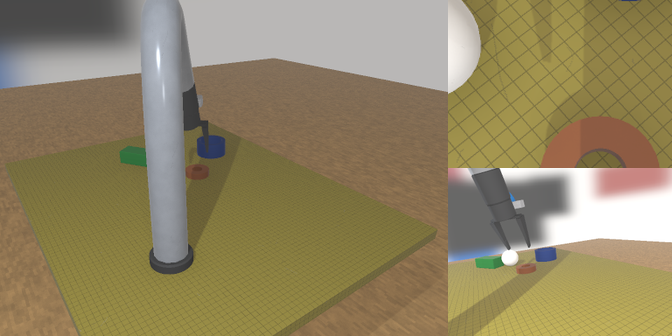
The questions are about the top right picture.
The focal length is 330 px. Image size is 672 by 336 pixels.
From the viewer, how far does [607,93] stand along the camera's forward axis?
22.0cm

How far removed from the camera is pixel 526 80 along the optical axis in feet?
0.746

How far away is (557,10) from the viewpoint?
9.49 inches

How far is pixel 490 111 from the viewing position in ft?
0.731

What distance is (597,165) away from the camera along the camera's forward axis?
0.207 m
